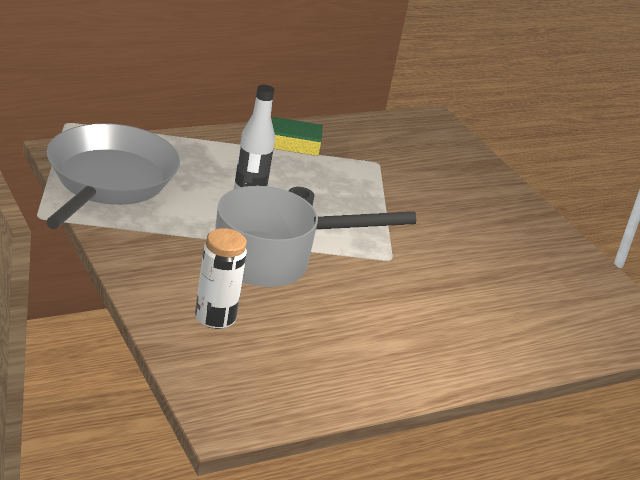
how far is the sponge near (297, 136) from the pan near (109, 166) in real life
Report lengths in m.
0.38 metres
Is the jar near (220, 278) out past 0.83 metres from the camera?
yes
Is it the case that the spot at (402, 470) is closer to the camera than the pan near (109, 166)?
no
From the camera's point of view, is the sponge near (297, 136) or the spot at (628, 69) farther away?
the spot at (628, 69)
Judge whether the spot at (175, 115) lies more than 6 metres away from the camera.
no
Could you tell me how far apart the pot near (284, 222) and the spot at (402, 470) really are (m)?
0.75 metres
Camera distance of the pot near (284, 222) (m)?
2.21 metres
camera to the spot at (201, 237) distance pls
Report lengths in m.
2.19 metres
